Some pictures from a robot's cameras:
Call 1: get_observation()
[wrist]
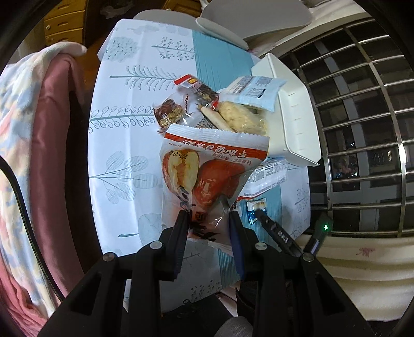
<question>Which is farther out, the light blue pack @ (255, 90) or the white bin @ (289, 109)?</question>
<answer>white bin</answer>
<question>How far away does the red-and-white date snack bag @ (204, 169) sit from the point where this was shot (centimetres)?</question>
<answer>9.5</answer>
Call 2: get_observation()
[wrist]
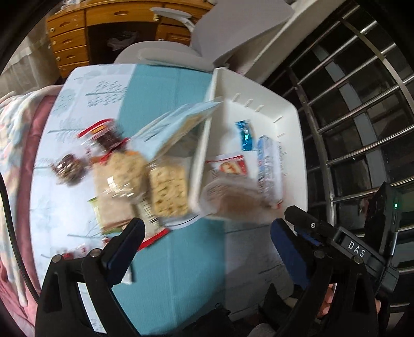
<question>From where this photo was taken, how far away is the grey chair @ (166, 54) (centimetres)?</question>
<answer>33.3</answer>
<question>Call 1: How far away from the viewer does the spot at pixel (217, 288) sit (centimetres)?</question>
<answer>28.2</answer>
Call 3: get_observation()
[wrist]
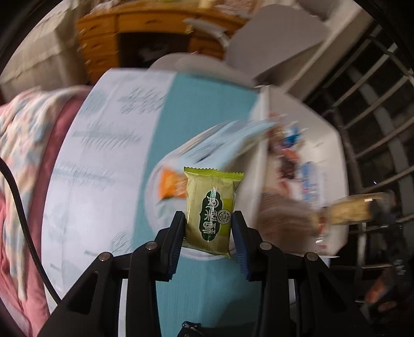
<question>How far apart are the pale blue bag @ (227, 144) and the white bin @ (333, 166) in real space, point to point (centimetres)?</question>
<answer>31.6</answer>
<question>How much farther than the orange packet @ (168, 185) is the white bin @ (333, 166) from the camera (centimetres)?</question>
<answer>6.5</answer>
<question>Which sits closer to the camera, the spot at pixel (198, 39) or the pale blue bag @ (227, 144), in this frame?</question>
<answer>pale blue bag @ (227, 144)</answer>
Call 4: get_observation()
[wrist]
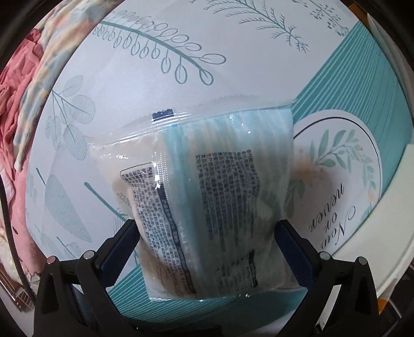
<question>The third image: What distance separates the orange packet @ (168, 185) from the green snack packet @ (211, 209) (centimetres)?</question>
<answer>13.5</answer>
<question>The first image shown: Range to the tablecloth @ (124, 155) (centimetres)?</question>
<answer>22.0</answer>
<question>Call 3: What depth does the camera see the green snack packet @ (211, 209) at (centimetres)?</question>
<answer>11.9</answer>
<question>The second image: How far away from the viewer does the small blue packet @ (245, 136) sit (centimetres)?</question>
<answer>36.4</answer>
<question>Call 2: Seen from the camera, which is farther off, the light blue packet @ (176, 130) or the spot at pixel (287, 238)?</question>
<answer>light blue packet @ (176, 130)</answer>
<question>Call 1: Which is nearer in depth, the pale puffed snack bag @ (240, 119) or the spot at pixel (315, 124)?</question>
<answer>pale puffed snack bag @ (240, 119)</answer>
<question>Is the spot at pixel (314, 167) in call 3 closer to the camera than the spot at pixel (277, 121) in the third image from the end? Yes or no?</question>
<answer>yes</answer>
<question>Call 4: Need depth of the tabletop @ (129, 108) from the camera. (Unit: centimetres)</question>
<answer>9.5</answer>
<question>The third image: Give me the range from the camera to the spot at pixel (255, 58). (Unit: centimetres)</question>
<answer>46.4</answer>
